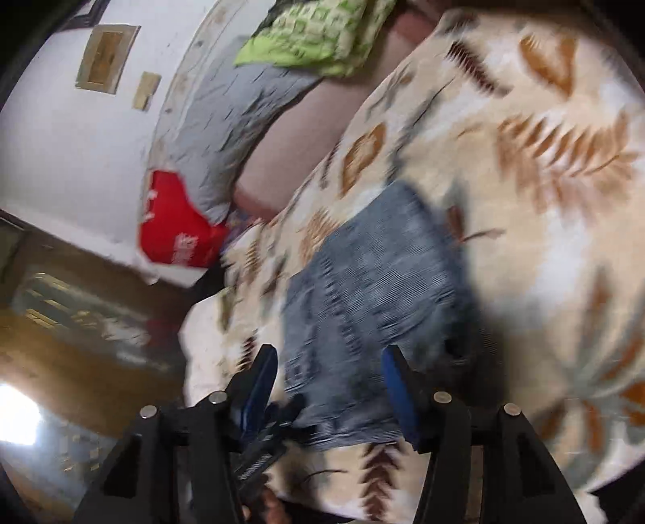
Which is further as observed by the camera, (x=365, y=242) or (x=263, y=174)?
(x=263, y=174)

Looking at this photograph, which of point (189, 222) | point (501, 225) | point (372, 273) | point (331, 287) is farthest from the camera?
point (189, 222)

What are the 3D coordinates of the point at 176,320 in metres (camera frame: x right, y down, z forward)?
(-0.886, 0.218, 1.258)

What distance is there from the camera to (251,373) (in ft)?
0.303

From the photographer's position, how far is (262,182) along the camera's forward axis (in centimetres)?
67.0

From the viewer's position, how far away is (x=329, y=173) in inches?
18.92

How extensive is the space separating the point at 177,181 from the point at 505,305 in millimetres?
988

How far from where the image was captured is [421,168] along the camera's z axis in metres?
0.254

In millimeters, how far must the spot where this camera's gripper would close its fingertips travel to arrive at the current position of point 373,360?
68

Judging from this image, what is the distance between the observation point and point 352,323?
21.0 centimetres

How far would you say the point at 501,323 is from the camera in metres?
0.138

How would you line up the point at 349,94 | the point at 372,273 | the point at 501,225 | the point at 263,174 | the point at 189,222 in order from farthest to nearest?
the point at 189,222
the point at 263,174
the point at 349,94
the point at 372,273
the point at 501,225

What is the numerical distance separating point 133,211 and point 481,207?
4.767 ft

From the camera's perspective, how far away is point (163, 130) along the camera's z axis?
0.685 metres

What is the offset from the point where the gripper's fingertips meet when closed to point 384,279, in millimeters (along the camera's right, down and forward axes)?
(48, -40, 76)

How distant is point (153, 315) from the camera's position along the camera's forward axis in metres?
1.172

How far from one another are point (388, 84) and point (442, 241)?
17.72 inches

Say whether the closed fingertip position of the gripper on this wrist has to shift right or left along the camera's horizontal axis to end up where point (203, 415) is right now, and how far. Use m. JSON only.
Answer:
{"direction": "left", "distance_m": 0.042}

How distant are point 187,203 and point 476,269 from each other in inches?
33.99

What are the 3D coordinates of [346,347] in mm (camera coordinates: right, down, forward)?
(17, 54, 204)

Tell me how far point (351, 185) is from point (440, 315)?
29.7cm

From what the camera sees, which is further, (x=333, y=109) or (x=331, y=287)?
(x=333, y=109)

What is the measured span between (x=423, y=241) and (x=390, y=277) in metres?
0.042

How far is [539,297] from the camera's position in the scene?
0.385ft

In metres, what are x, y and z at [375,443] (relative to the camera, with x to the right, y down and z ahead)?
(0.045, 0.149, 0.192)

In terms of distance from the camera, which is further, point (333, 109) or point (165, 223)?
point (165, 223)

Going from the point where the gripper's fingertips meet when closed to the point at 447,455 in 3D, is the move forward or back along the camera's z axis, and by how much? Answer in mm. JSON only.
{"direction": "back", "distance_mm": 80}
